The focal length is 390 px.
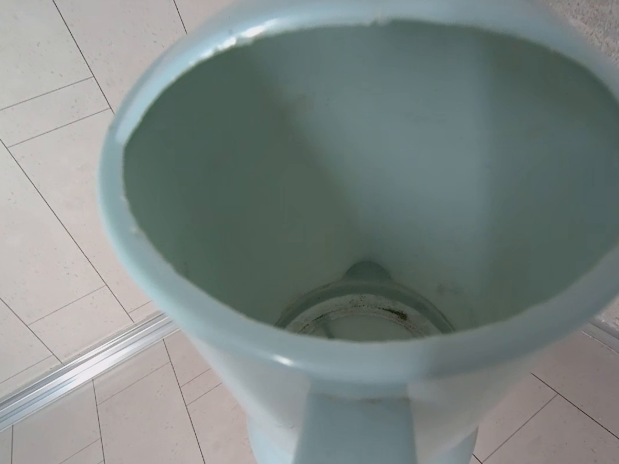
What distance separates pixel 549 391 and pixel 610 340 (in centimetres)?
9.2

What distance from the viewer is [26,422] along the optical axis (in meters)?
0.612

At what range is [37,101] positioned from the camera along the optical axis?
0.527 meters

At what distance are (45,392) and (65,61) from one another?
44.9 cm

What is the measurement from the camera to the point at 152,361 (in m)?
0.638

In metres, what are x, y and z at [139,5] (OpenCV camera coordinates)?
(-0.210, -0.263, 0.548)

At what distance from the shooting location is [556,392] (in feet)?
1.307

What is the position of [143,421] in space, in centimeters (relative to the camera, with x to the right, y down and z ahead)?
(-22.9, 24.9, 54.9)

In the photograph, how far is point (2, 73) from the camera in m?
0.506

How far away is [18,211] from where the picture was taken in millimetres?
550

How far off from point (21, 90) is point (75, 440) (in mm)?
431

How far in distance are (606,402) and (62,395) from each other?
2.461 feet

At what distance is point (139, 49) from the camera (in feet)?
1.838

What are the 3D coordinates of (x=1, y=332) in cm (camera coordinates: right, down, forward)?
(-43.1, 13.5, 58.6)

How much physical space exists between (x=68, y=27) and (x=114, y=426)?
0.484m

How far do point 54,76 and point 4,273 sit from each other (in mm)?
251

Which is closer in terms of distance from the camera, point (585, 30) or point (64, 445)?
point (585, 30)

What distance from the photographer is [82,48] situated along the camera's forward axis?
53.3cm

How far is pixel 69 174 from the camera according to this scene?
22.16 inches
